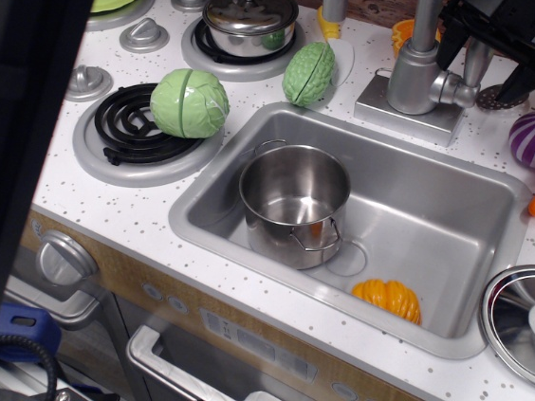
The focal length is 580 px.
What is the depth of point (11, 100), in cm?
14.9
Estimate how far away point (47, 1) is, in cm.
14.1
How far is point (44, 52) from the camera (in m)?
0.147
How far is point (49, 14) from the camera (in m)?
0.143
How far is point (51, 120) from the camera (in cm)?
16.0
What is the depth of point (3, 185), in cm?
16.2
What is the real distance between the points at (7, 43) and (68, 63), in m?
0.017
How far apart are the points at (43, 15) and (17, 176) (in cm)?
4.8
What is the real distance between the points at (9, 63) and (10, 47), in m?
0.004
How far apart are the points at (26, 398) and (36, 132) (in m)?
0.177
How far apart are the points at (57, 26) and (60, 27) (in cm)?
0.1
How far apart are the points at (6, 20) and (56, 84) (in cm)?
2.3
